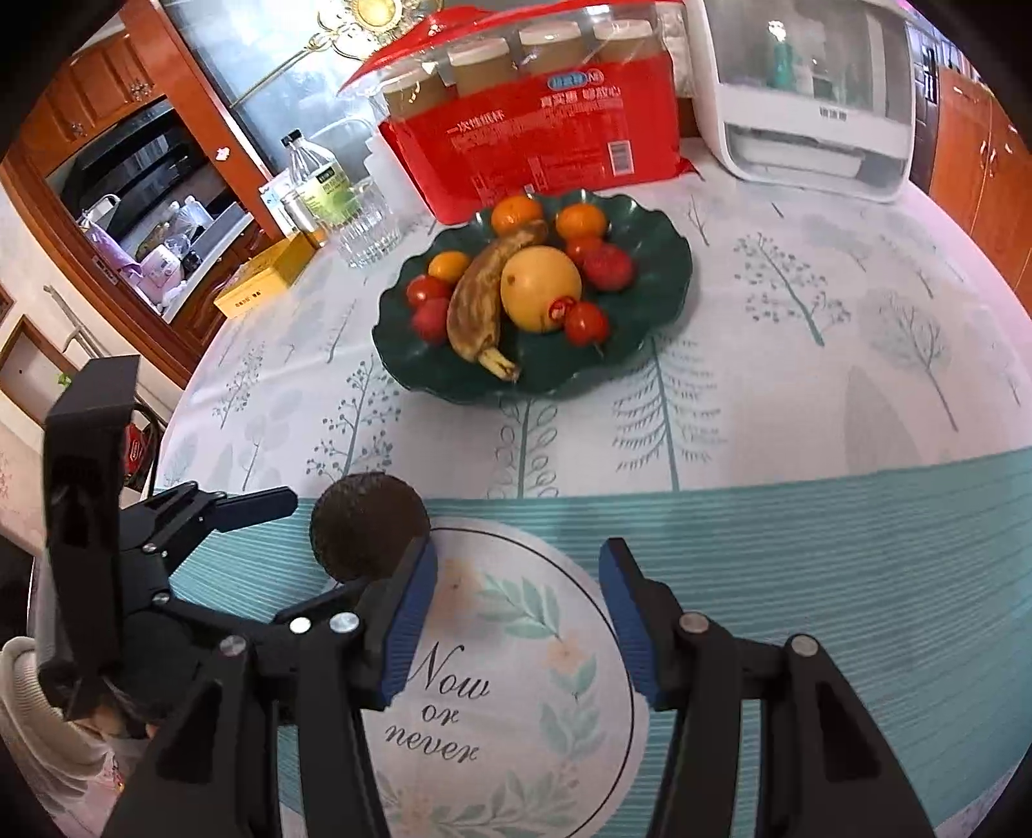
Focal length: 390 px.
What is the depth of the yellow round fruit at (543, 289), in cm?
23.6
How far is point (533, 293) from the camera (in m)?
0.219
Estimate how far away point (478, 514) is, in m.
0.208
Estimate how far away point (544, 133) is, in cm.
28.4
